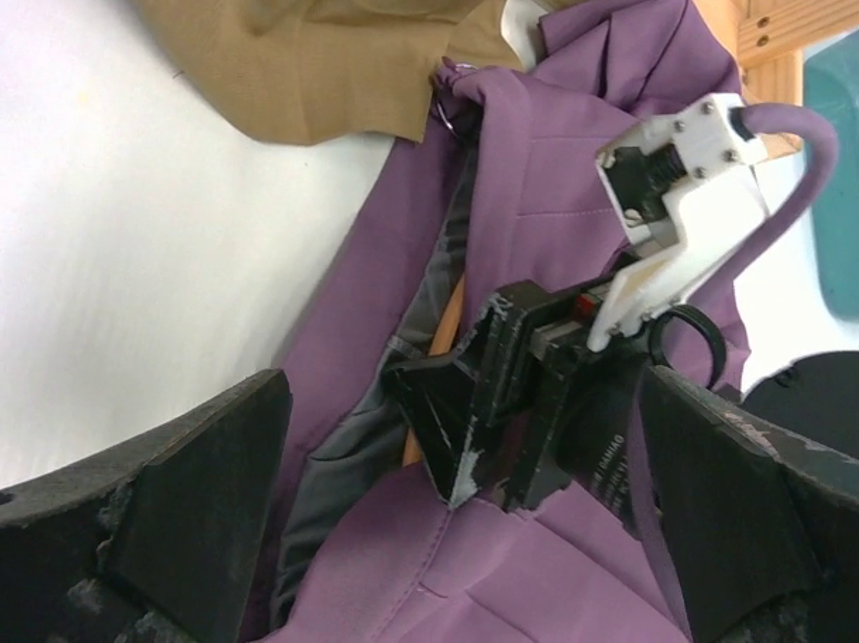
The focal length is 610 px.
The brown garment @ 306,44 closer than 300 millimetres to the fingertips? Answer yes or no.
Yes
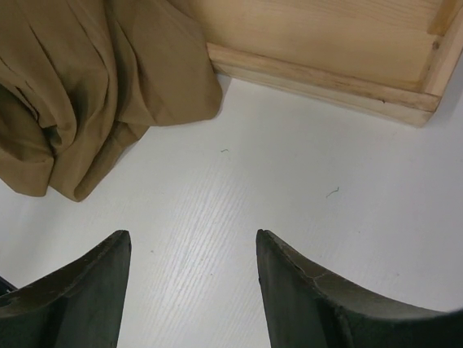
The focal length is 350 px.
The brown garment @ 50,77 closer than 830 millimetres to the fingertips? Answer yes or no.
Yes
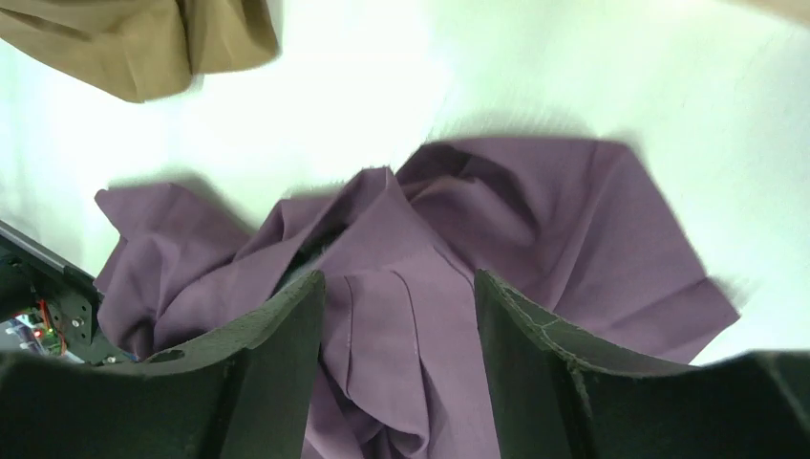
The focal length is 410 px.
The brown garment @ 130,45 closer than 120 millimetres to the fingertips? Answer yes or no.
No
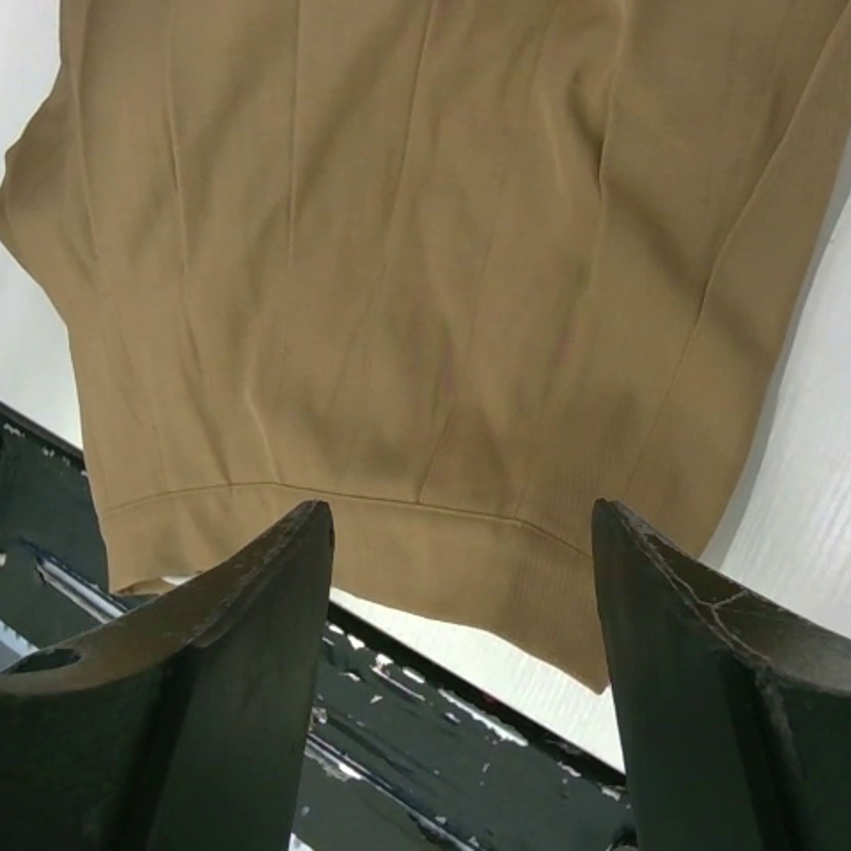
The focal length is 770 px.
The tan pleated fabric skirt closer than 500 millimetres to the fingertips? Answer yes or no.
Yes
